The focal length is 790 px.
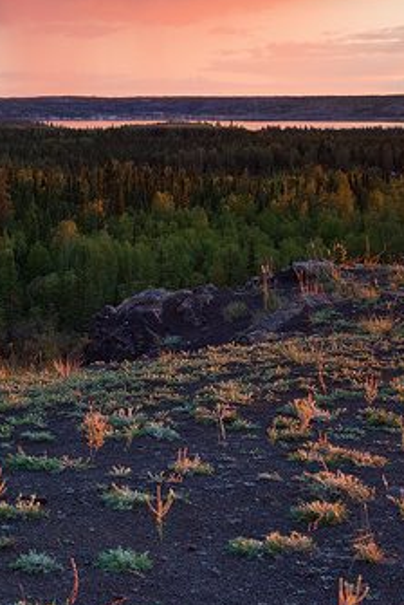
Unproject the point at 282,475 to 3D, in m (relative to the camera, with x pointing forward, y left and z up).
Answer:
(9.48, -0.90, -1.97)

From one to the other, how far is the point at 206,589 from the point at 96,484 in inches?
104

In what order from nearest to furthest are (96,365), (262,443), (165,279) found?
(262,443) → (96,365) → (165,279)

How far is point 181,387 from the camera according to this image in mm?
13836

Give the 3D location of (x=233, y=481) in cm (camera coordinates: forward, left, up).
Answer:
(935, -34, -202)

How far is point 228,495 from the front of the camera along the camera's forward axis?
895 centimetres

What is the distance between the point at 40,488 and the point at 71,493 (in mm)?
418

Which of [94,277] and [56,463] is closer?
[56,463]

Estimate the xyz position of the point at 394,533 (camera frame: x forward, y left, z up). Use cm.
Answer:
(801, -179, -217)

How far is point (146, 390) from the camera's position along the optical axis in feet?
44.7

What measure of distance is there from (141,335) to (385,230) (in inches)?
1925

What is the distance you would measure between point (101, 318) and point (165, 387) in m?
10.1

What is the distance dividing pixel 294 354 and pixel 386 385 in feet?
7.41

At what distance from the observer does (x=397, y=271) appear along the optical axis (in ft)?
74.6

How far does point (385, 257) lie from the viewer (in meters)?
49.5

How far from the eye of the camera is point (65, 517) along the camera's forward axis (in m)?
8.36

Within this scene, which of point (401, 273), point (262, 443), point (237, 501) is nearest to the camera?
point (237, 501)

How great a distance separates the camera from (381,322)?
1703 centimetres

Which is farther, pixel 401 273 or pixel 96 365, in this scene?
pixel 401 273

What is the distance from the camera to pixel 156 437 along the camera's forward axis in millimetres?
11046

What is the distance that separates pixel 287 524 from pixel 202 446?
2548 millimetres

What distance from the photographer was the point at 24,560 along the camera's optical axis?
723 centimetres

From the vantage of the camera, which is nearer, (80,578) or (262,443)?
(80,578)
